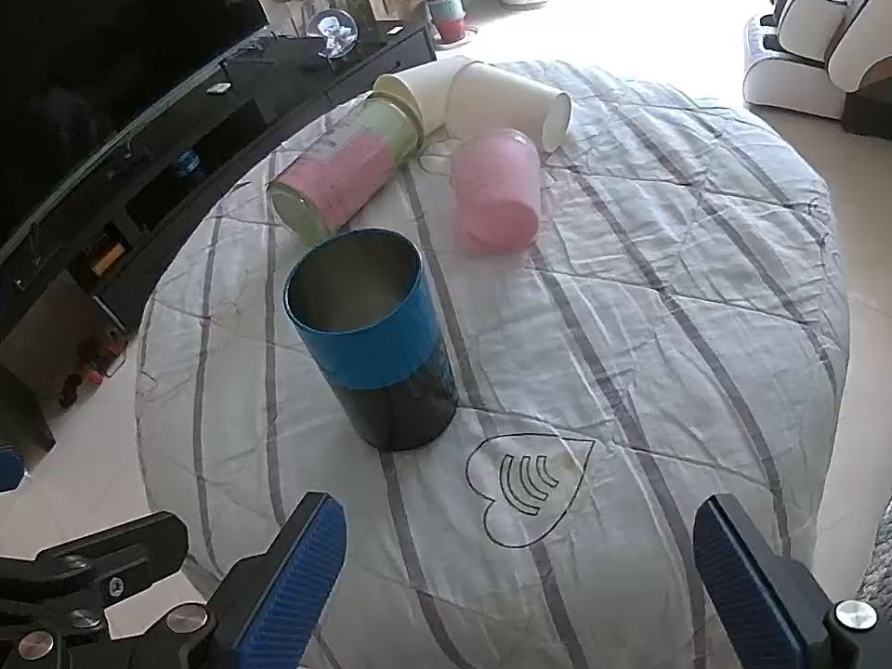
Exceeds 80 millimeters in width: the blue cup? Return JSON.
=> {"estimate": false}
hey which is further back, the blue cup or the cloth at (x=658, y=359)
Return JSON.
=> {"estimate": "cloth"}
Between the cloth at (x=658, y=359) and the blue cup at (x=359, y=304), how far is it? Measure in millimetres. Return JSON.
=> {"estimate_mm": 167}
